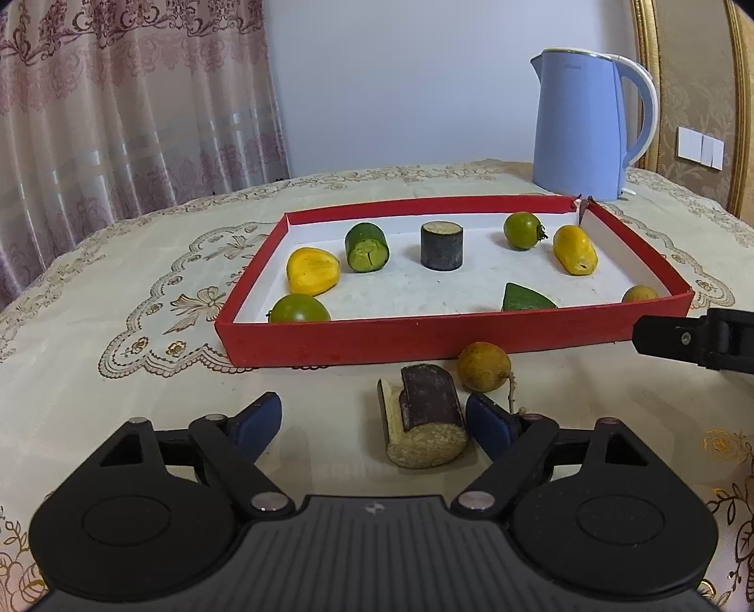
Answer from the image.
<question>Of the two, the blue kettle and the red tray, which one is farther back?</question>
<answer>The blue kettle</answer>
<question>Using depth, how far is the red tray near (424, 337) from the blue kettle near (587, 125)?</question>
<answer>43.7 cm</answer>
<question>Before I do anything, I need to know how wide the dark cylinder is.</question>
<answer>3.3 cm</answer>
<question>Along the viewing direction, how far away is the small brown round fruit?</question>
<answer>16.2 cm</answer>
